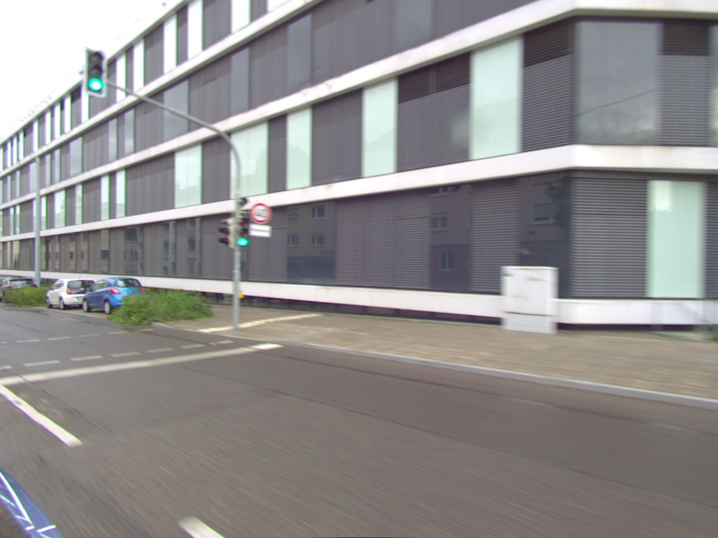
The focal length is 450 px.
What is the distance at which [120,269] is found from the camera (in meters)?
29.2

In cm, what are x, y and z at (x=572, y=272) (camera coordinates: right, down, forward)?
(516, 8, 1073)

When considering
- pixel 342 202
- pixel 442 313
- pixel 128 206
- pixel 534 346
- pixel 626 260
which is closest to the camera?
pixel 534 346

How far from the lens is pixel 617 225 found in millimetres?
10720

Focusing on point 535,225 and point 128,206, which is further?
point 128,206

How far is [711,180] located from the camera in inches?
429

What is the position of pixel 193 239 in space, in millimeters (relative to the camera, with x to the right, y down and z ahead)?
(-8444, -1461, 23029)

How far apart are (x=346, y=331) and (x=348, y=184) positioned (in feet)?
18.4

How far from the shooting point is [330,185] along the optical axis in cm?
1611

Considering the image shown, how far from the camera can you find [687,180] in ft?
35.7

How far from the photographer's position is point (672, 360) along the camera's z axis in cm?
709

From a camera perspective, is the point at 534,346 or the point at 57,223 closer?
the point at 534,346

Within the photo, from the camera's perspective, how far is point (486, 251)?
12.2m

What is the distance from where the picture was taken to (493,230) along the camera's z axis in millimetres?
12009

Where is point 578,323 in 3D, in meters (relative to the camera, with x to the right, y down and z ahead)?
(5.10, 1.22, 10.36)

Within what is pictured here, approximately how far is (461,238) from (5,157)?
2335 inches

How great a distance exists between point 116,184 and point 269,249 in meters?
17.0

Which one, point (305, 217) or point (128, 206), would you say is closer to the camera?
point (305, 217)

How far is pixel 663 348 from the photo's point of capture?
8048 mm

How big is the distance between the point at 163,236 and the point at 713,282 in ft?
80.4

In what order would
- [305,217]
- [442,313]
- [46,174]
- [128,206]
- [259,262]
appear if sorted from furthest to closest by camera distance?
[46,174], [128,206], [259,262], [305,217], [442,313]

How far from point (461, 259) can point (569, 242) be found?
115 inches

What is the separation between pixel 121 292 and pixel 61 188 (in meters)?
24.1
